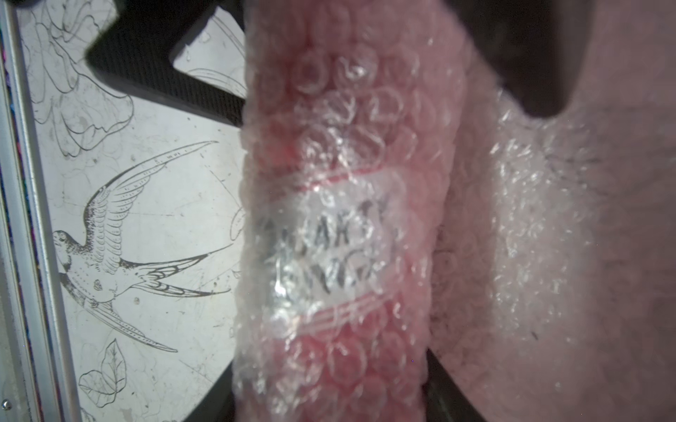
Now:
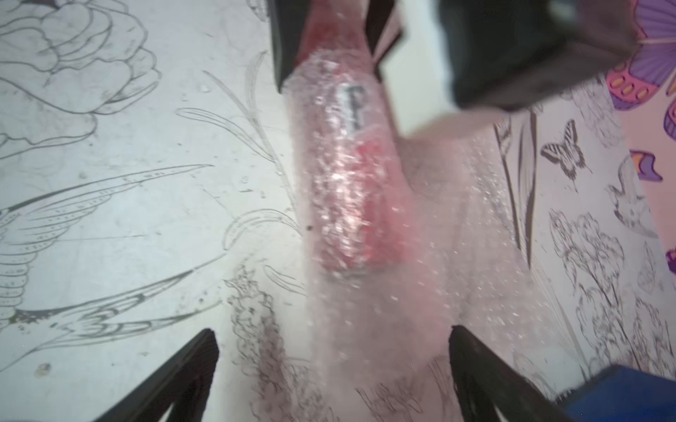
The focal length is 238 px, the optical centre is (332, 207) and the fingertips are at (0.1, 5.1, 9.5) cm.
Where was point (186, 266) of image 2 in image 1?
[203, 249]
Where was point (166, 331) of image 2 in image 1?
[193, 301]
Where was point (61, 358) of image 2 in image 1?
[142, 297]
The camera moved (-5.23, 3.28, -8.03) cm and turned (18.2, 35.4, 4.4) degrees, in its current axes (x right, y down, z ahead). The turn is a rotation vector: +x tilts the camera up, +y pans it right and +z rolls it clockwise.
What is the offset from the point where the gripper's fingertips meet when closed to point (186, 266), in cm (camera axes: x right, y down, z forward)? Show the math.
Same point in image 1: (203, 249)
Lens distortion: small
With the camera's turn undone = (203, 249) rotated by (-18.2, -35.4, -4.4) degrees = (-236, 482)
Parallax in x = -236 - 186 = -422 px
Pixels from centre = -236 - 332 = -568 px
Depth = (focal length · move right - pixels from centre · move ahead) / parallax = (238 · (-5.23) - (-568) · (-8.03)) / (-422) = (-1244.74 - 4561.04) / (-422) = -5805.78 / (-422) = 13.8 cm
Right of the camera ≈ -8.6 cm
Down from the camera ≈ 3.2 cm
Offset = (right, down, depth) - fingertips = (-8.6, 3.2, 13.8) - (0.1, 5.1, 9.5) = (-8.7, -1.9, 4.3) cm
Would the fingertips close on that exact spot? no
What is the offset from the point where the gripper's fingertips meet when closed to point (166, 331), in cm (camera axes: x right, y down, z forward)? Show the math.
Same point in image 1: (193, 301)
Lens distortion: small
With the camera's turn undone = (193, 301) rotated by (-18.2, -35.4, -4.4) degrees = (-381, 705)
Parallax in x = -381 - 166 = -547 px
Pixels from centre = -381 - 332 = -713 px
Depth = (focal length · move right - pixels from centre · move ahead) / parallax = (238 · (-5.23) - (-713) · (-8.03)) / (-547) = (-1244.74 - 5725.39) / (-547) = -6970.13 / (-547) = 12.7 cm
Right of the camera ≈ -8.9 cm
Down from the camera ≈ 6.2 cm
Offset = (right, down, depth) - fingertips = (-8.9, 6.2, 12.7) - (0.1, 5.1, 9.5) = (-9.0, 1.1, 3.2) cm
Would the fingertips close on that exact spot? no
